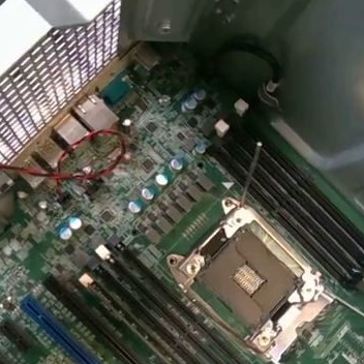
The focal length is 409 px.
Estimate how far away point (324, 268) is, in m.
0.287
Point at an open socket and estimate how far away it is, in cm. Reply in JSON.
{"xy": [249, 278], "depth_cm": 28.2}
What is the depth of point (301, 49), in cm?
21.7
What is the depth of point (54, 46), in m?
0.176
